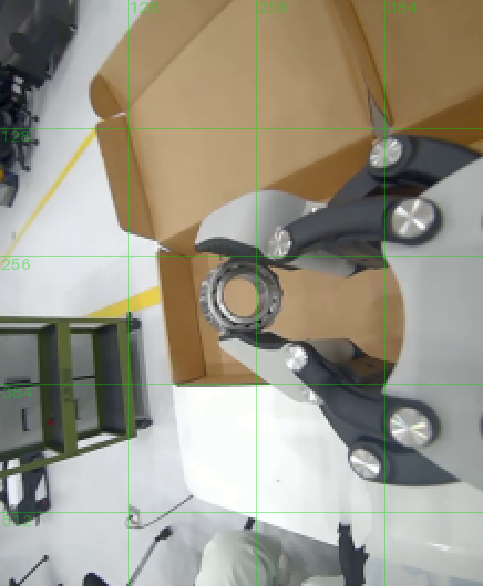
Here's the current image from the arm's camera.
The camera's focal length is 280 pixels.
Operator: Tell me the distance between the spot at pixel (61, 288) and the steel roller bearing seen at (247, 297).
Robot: Around 234.3 centimeters
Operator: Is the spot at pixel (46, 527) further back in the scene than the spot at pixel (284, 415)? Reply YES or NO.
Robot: YES
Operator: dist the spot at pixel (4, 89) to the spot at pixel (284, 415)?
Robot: Around 400.7 centimeters
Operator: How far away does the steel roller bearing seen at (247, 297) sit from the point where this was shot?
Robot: Around 38.5 centimeters
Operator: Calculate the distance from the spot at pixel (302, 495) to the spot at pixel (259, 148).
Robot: Around 42.0 centimeters
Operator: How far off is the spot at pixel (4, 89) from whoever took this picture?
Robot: Around 256.7 centimeters
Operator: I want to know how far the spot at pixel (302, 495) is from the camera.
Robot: Around 34.7 centimeters
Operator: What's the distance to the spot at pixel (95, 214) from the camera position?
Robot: Around 189.6 centimeters
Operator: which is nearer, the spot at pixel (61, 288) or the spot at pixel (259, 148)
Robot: The spot at pixel (259, 148)
